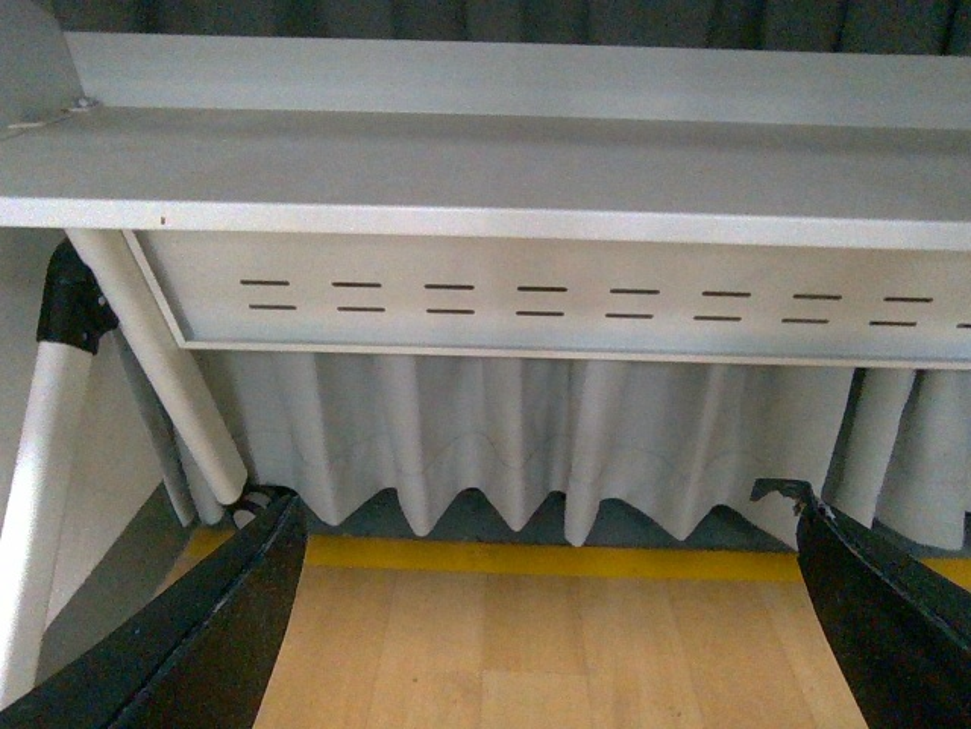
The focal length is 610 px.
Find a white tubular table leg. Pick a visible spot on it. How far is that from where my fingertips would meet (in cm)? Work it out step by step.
Where the fingertips would meet: pixel (538, 501), depth ≈ 10.2 cm
White tubular table leg: pixel (170, 368), depth ≈ 60.6 cm
Ahead = object depth − fingertip depth = 60.6 − 10.2 = 50.4 cm
Right of the fingertips ≈ -32.5 cm
Down from the fingertips ≈ -2.6 cm
Total distance = √(ahead² + right² + down²) = √(50.4² + (-32.5)² + (-2.6)²) = 60.0 cm
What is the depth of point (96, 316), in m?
0.550
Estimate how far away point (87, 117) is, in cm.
53.7
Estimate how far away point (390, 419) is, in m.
0.719
